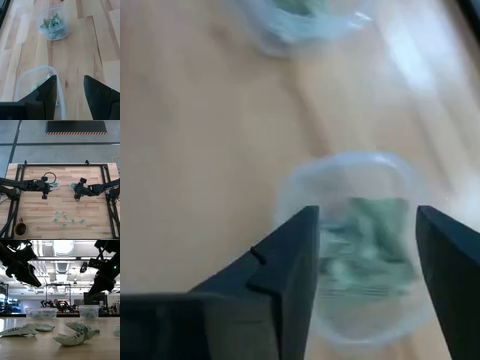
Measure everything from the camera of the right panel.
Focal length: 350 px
the smaller bin near x=361, y=253 alignment move from the tool axis: Left by 1 millimeter; down by 50 millimeters
